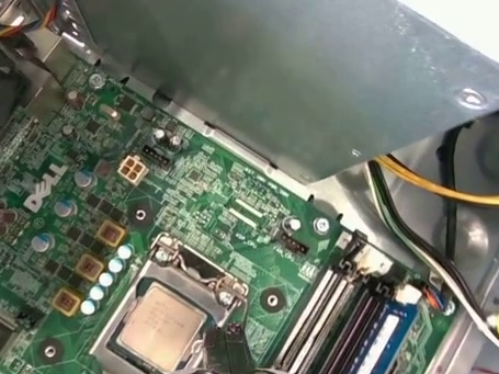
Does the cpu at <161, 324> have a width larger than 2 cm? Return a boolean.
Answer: True
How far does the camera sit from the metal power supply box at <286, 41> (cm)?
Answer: Roughly 11.5 cm.
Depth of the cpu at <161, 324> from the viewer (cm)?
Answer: Roughly 20.3 cm.
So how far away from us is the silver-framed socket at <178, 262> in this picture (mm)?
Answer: Roughly 209 mm.
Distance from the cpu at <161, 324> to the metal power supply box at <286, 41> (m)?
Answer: Roughly 0.143 m.
